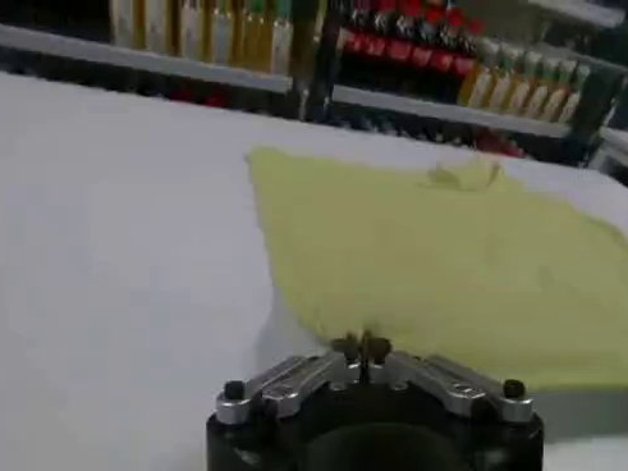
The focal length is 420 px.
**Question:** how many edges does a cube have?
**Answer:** twelve edges

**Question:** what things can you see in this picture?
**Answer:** there's a gripper, a piece of fabric, a white tabletop and shelves of bottles in the background.

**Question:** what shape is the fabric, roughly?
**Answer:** roughly rectangular, with uneven edges

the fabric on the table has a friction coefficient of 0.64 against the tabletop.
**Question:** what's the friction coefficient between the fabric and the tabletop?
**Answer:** the friction coefficient is 0.64.

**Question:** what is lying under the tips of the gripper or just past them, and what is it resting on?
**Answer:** a yellow cloth is lying on a white surface just past the gripper tips.

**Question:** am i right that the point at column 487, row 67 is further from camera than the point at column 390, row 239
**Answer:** Yes.

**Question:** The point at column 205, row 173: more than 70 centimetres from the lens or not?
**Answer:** No.

